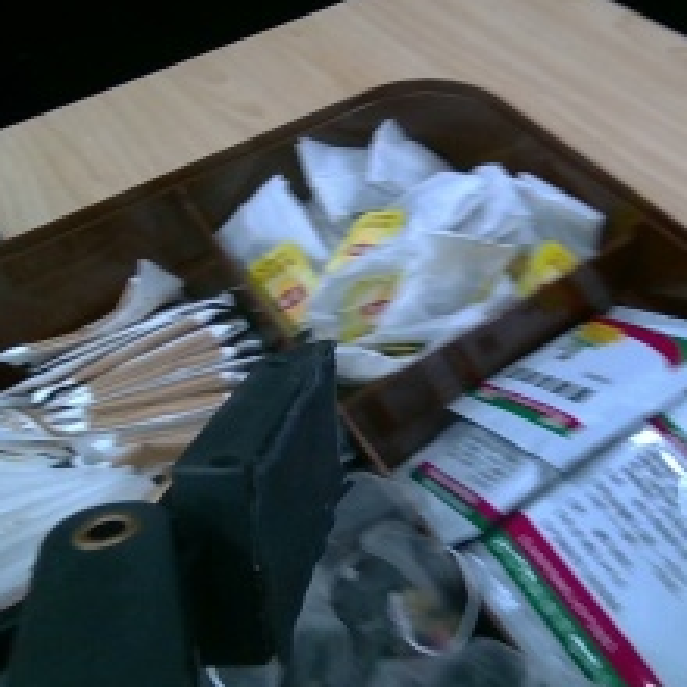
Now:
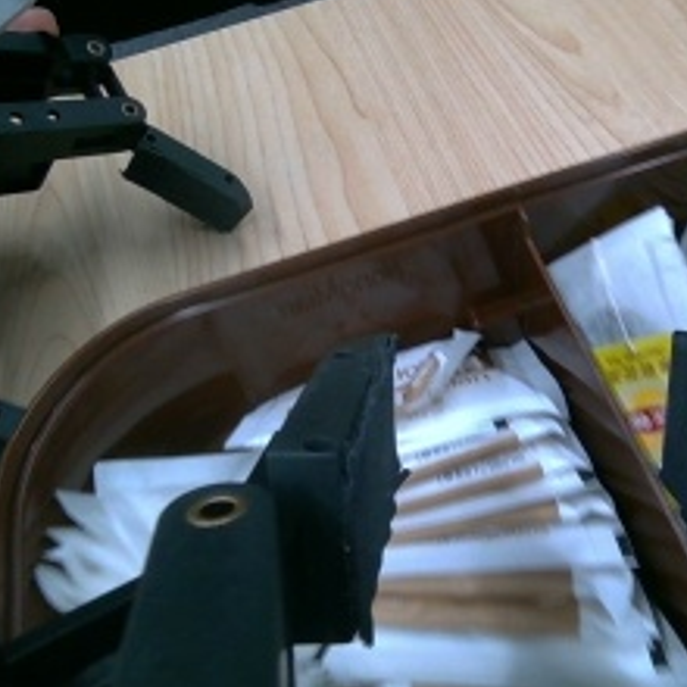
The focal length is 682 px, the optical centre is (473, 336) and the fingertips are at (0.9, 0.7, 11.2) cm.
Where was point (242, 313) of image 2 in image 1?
out of view
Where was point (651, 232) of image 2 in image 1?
[272, 189]
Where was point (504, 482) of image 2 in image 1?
[187, 343]
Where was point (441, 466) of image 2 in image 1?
[146, 345]
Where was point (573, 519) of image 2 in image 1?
[232, 352]
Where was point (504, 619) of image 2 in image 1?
[184, 402]
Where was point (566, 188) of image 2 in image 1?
[210, 171]
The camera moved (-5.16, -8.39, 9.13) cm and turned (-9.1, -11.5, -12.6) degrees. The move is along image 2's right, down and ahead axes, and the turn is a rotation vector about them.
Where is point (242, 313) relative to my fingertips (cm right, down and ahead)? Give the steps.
Match in image 1: out of view, so can't triangulate
Depth by eye: about 16.2 cm
Right of the camera = (x - centre x) * depth / focal length = (242 - 473) * 16.2 / 682 = -5.5 cm
Down from the camera = (y - centre y) * depth / focal length = (313 - 336) * 16.2 / 682 = -0.5 cm
From the fingertips = (right, down, depth) - fingertips = (-5.5, -0.5, 16.2) - (0.9, 0.7, 11.2) = (-6.4, -1.2, 5.0) cm
If I closed now, would that point be between the fingertips? no
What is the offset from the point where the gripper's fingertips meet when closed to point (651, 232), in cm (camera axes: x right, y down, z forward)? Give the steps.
Match in image 1: (272, 189)
Lens distortion: small
Corrected for the turn = (272, 189) rotated by (9.1, 11.5, 12.6) degrees = (456, 51)
Parallax in x = 456 - 651 = -195 px
Pixels from centre = 456 - 473 = -17 px
Depth = (focal length * move right - pixels from centre * move ahead) / parallax = (682 * (-5.16) - (-17) * 9.13) / (-195) = (-3519.12 - (-155.21)) / (-195) = -3363.91 / (-195) = 17.3 cm
Right of the camera = (x - centre x) * depth / focal length = (651 - 473) * 17.3 / 682 = 4.5 cm
Down from the camera = (y - centre y) * depth / focal length = (232 - 336) * 17.3 / 682 = -2.6 cm
From the fingertips = (right, down, depth) - fingertips = (4.5, -2.6, 17.3) - (0.9, 0.7, 11.2) = (3.6, -3.3, 6.1) cm
If I closed now, would that point be between the fingertips? no
